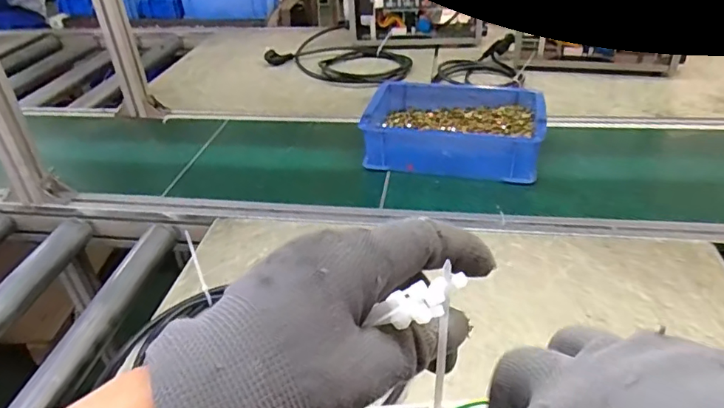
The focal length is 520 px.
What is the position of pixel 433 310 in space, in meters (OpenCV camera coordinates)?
(0.027, 0.041, 0.200)

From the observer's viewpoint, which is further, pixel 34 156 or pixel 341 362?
pixel 34 156

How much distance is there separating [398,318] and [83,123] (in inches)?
43.70

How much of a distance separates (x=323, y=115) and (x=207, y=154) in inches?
10.41

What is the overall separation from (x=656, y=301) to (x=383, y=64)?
0.886 meters

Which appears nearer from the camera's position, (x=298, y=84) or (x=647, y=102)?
(x=647, y=102)

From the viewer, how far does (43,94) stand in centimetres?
136.1

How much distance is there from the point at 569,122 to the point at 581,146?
0.345 ft

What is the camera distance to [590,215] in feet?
2.517

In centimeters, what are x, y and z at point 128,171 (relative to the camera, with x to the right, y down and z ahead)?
(-51.8, -7.3, 115.8)

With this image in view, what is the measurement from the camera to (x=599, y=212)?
77.0 cm

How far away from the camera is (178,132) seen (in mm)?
1127

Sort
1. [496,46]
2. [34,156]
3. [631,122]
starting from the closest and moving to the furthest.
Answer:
[34,156]
[631,122]
[496,46]

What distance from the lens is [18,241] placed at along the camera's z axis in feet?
2.842

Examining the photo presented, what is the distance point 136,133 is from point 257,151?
13.65 inches

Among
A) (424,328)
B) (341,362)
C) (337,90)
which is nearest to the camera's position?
(341,362)

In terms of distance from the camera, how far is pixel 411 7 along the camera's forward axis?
1.372m

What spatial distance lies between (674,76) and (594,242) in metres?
0.659

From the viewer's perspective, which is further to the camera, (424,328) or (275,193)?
(275,193)

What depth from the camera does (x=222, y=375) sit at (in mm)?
174

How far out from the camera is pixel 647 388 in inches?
5.75

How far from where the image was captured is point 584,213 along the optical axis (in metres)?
0.771

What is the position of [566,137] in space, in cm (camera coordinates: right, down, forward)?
(37.2, -12.0, 94.9)
